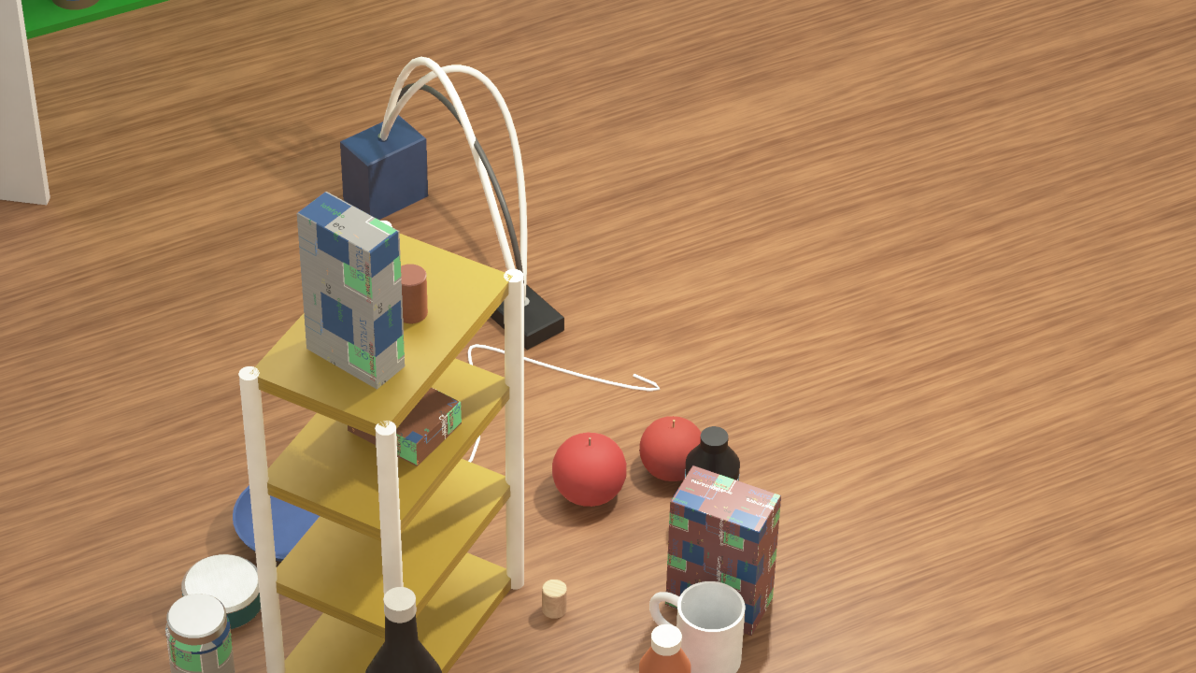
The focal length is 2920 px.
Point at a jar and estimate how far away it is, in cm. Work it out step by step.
Position in the image: (199, 636)
Edges: (166, 638), (230, 631)
Size in pixels = √((230 - 166)² + (638 - 631)²) = 64 px
Real size ≈ 6.5 cm
Distance from the camera = focal length · real size / size in pixels = 2920 · 6.5 / 64 = 296.6 cm
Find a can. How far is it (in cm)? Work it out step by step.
Position in the image: (226, 585)
Edges: (194, 564), (260, 608)
Size in pixels = √((260 - 194)² + (608 - 564)²) = 79 px
Real size ≈ 8.8 cm
Distance from the camera = focal length · real size / size in pixels = 2920 · 8.8 / 79 = 325.3 cm
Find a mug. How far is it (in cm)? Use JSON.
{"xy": [707, 625], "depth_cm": 310.2}
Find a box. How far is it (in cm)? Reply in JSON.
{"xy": [351, 289], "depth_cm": 267.3}
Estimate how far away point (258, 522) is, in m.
2.878
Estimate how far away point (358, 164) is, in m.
3.545
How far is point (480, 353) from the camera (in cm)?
342.5
